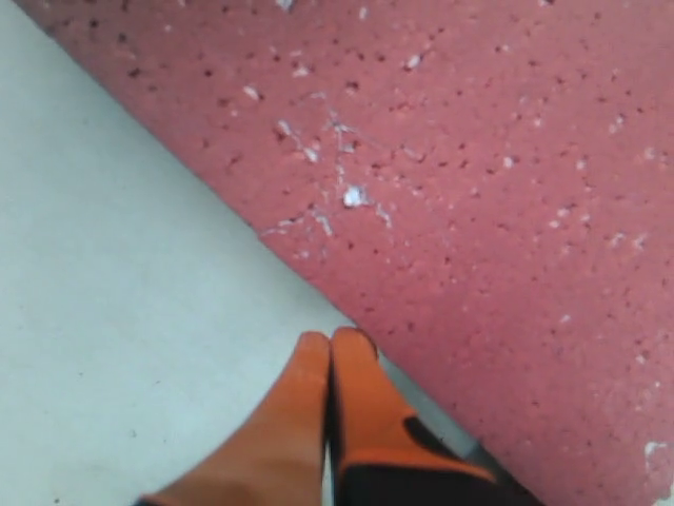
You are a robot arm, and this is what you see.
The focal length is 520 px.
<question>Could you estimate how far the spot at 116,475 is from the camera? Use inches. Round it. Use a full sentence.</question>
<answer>The distance between the lens and the spot at 116,475 is 6 inches.</answer>
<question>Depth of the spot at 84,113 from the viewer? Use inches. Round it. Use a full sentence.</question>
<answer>The scene depth at the spot at 84,113 is 6 inches.</answer>
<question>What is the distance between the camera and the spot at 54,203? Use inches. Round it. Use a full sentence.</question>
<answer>The spot at 54,203 has a depth from the camera of 6 inches.</answer>
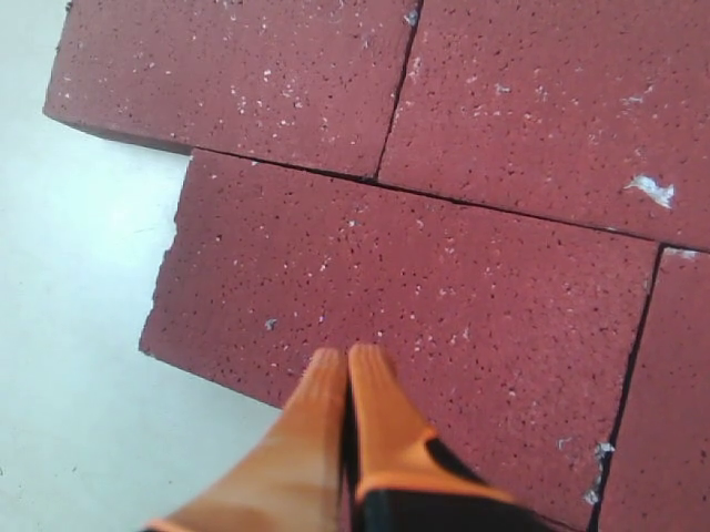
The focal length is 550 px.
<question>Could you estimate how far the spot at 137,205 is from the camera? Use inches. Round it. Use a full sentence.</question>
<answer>The distance between the lens and the spot at 137,205 is 15 inches.</answer>
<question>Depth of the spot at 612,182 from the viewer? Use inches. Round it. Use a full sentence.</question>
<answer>The scene depth at the spot at 612,182 is 9 inches.</answer>
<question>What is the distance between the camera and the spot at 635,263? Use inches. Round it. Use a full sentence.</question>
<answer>The spot at 635,263 has a depth from the camera of 9 inches.</answer>
